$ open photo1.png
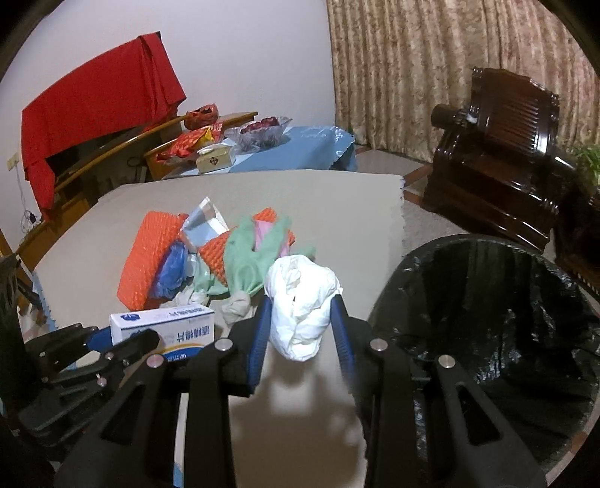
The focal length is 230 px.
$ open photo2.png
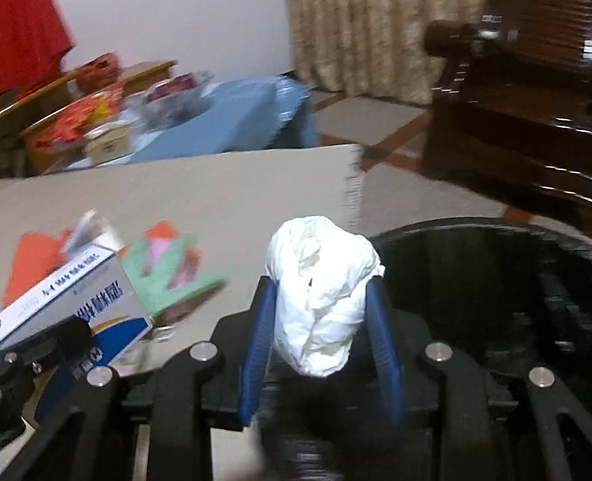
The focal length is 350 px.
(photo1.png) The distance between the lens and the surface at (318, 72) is 192 cm.
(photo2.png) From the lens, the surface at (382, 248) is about 33 cm away.
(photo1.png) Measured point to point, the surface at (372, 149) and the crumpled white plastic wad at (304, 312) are 240 cm apart.
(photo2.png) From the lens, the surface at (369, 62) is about 208 cm away.
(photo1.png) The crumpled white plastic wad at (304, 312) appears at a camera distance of 12 cm.
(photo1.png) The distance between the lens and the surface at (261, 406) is 18 cm.
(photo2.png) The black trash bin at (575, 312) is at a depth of 27 cm.
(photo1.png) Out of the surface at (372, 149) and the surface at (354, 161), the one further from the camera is the surface at (372, 149).
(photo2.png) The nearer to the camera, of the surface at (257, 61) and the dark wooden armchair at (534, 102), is the dark wooden armchair at (534, 102).
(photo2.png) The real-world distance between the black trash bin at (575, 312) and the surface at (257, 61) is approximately 250 cm.
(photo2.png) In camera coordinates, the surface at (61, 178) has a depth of 72 cm.
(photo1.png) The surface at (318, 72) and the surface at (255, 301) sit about 253 cm from each other.
